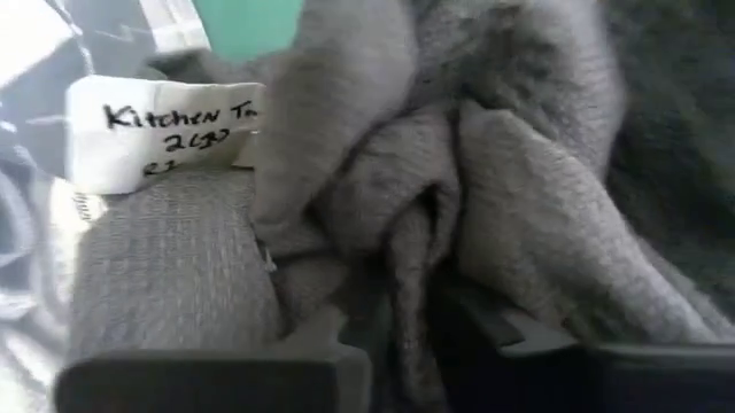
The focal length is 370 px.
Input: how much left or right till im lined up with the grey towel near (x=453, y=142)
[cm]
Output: Right by 1.0 cm
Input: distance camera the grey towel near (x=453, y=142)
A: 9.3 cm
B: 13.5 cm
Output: A: 9.3 cm
